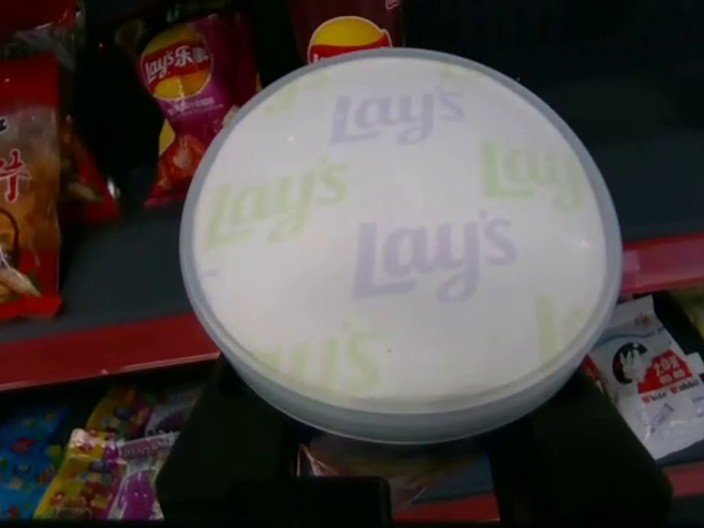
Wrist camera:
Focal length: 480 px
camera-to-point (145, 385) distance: 821 millimetres
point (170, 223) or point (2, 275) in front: point (2, 275)
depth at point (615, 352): 687 millimetres
